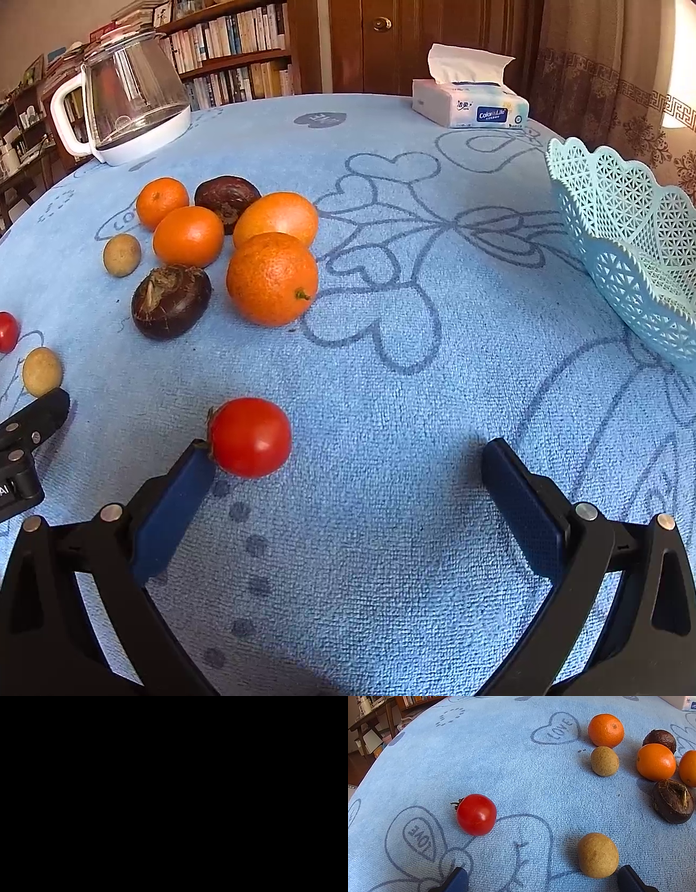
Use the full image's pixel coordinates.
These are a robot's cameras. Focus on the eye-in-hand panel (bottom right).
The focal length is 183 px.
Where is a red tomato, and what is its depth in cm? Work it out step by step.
Position in the image: (476, 814)
Endpoints: (470, 794), (483, 835)
Size in pixels = sqrt((483 - 470)^2 + (835 - 794)^2) = 43 px
Physical size ≈ 2.9 cm
Depth = focal length * physical size / size in pixels = 183 * 2.9 / 43 = 12.3 cm
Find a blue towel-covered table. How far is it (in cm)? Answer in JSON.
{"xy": [533, 768], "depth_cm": 16.6}
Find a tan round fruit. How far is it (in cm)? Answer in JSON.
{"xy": [597, 854], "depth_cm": 9.7}
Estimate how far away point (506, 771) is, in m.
0.17
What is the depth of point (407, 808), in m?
0.14
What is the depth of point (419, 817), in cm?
13.7
